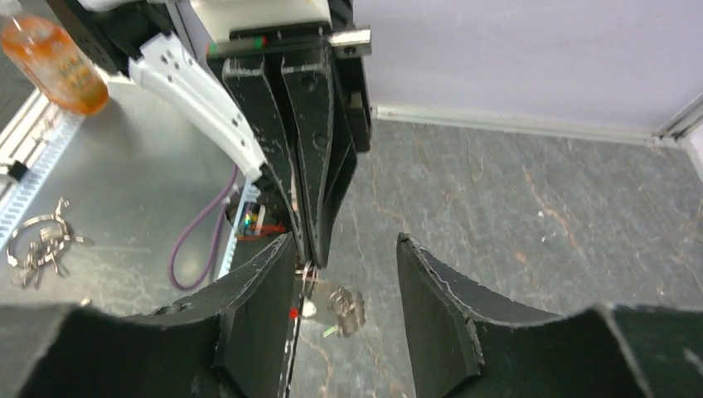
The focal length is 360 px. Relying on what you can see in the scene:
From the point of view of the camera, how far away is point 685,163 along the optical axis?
2.228 ft

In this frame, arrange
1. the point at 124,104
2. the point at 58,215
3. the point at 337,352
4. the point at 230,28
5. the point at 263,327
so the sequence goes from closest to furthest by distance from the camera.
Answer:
the point at 263,327 → the point at 230,28 → the point at 337,352 → the point at 58,215 → the point at 124,104

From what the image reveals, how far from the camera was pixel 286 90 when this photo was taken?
0.172 m

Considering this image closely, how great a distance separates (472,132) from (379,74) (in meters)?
0.216

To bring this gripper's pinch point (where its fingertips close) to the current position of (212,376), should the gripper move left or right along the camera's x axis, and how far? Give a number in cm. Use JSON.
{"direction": "left", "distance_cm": 2.2}

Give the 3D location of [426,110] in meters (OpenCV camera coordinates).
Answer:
(0.159, -0.186, 0.743)

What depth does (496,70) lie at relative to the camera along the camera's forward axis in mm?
680

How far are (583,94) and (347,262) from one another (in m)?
0.581

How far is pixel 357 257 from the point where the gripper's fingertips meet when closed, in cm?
41.5

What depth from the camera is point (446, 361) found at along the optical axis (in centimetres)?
7.2

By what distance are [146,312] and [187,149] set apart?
0.937 feet

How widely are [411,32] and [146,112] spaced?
1.694 ft

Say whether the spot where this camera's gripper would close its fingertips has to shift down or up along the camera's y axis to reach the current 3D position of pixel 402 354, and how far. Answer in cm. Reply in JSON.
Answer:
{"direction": "down", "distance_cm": 19.5}

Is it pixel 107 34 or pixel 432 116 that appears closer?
pixel 107 34

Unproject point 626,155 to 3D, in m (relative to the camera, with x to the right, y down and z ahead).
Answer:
(0.532, -0.086, 0.683)

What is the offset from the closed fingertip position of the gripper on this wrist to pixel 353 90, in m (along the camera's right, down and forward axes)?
(0.004, -0.080, 0.058)

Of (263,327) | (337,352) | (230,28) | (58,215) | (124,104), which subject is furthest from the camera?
(124,104)

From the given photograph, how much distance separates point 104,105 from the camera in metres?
0.681

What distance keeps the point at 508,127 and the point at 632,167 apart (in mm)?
236

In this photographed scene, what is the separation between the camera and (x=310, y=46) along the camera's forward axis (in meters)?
0.160

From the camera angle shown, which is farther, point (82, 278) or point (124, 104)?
point (124, 104)

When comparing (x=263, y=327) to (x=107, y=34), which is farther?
(x=107, y=34)

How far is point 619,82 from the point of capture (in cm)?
67.6

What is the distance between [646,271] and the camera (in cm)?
56.5

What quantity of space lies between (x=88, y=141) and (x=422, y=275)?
743 mm

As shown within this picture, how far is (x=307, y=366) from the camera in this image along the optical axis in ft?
1.566

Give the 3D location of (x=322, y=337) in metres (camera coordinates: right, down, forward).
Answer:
(-0.037, 0.191, 0.496)
